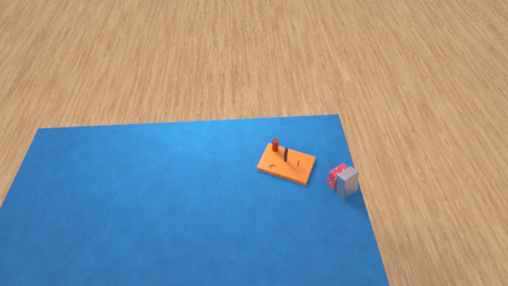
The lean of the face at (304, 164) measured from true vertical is 90°.
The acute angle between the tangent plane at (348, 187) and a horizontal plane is 77°.
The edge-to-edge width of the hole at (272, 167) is 2 centimetres.
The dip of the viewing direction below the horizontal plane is 50°.
